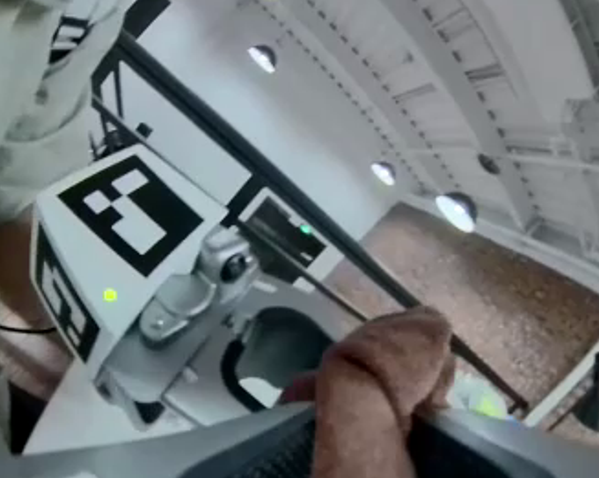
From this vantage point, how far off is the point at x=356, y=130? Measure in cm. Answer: 610.5 cm from the camera.
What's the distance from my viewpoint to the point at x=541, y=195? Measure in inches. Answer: It's about 104.1 in away.
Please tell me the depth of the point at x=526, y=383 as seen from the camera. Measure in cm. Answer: I'd estimate 192.3 cm.
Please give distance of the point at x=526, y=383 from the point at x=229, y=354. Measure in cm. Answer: Roughly 319.8 cm.
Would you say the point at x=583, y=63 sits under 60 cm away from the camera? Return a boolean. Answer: False
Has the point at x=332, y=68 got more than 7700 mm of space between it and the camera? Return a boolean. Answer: False
